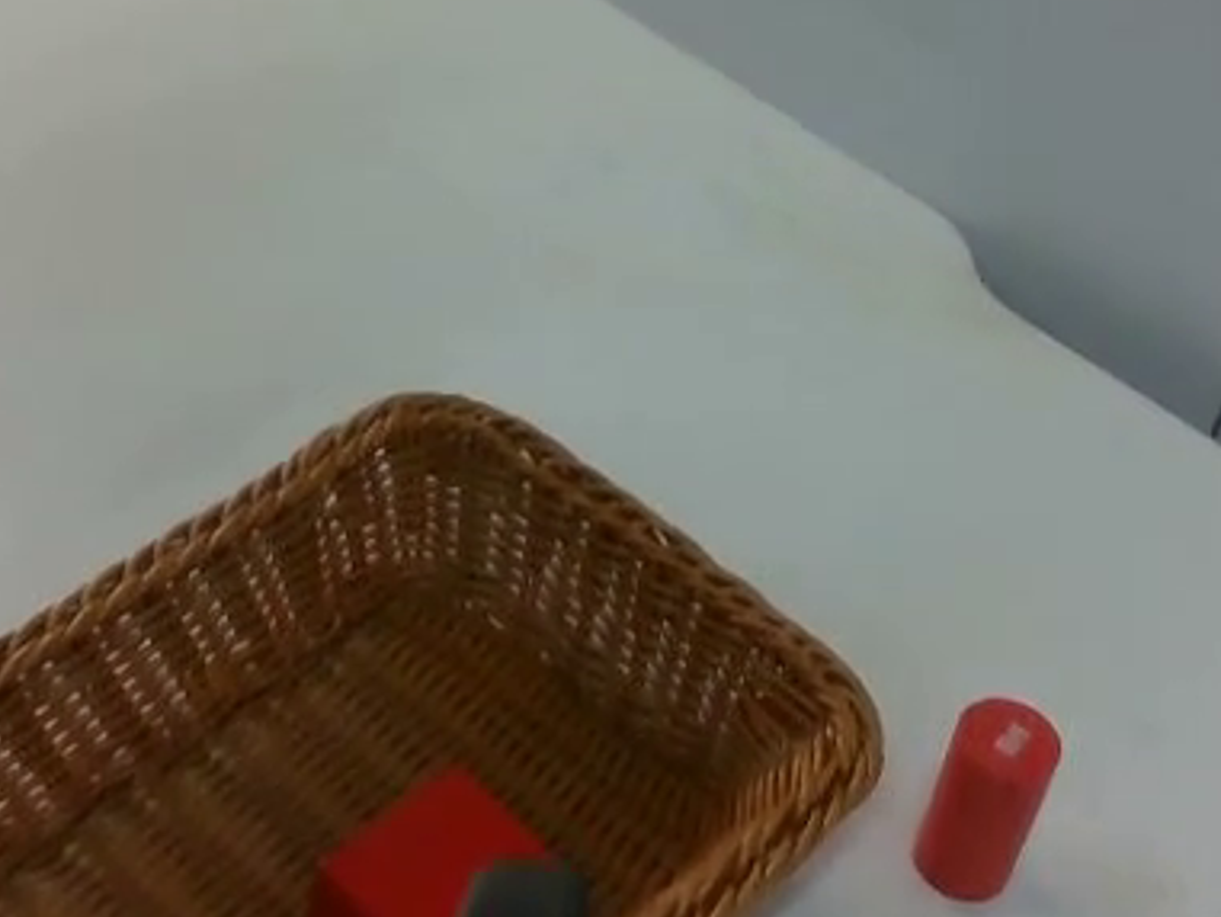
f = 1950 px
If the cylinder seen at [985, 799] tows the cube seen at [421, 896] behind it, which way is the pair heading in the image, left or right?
right
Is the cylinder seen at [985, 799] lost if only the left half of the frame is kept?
yes
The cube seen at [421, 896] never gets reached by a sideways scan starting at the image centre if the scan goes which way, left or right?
right
